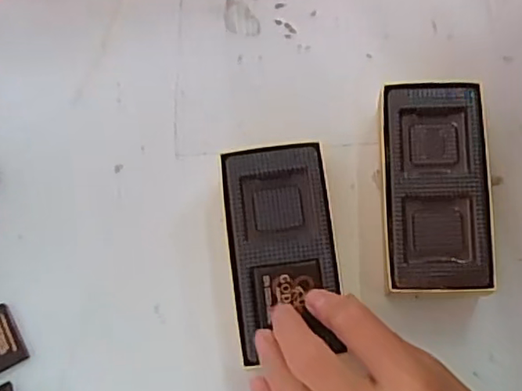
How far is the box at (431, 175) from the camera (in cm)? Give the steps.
Opposite edges: (435, 82), (444, 294)
Physical size ≈ 11.6 cm
Size in the image = √((444 − 435)² + (294 − 82)²) = 212 px
Focal length ≈ 590 px
Depth = focal length × physical size ÷ size in the image = 590 × 11.6 ÷ 212 = 32.3 cm
